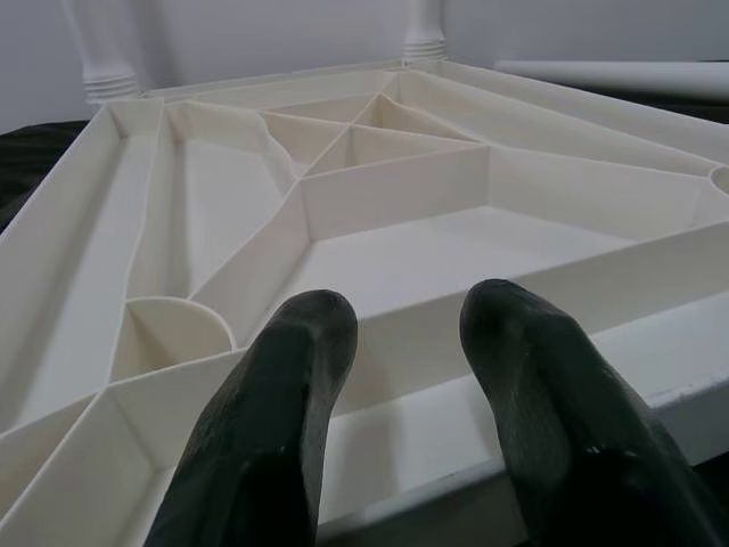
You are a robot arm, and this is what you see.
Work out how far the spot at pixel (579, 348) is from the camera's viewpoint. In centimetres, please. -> 6.7 centimetres.
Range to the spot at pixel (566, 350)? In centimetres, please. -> 6.7 centimetres.
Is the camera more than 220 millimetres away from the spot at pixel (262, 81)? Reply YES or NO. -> YES.
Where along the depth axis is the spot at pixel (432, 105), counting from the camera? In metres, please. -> 0.417 metres.
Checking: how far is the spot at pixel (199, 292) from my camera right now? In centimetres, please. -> 12.7 centimetres.
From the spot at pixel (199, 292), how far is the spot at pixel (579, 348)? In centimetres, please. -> 10.0 centimetres.
